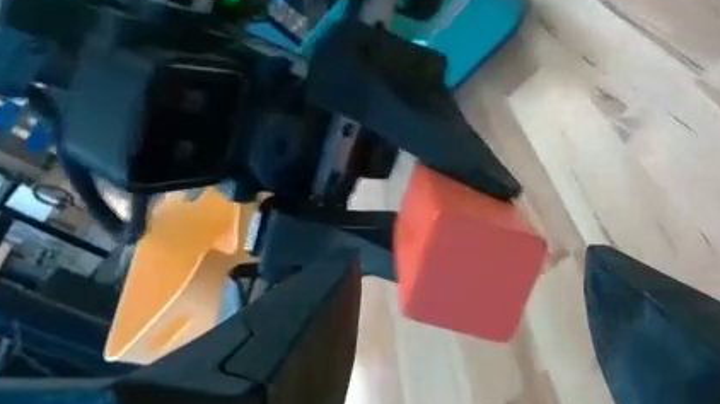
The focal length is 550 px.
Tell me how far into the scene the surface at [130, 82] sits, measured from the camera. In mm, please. It's roughly 180 mm from the lens.
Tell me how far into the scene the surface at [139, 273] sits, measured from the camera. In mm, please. It's roughly 578 mm from the lens.
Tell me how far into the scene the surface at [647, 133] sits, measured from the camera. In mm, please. It's roughly 263 mm from the lens.
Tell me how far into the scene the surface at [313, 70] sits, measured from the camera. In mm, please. It's roughly 184 mm from the lens.
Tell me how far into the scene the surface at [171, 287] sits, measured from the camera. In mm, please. It's roughly 590 mm from the lens.
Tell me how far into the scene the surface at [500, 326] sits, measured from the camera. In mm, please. It's roughly 140 mm from the lens.
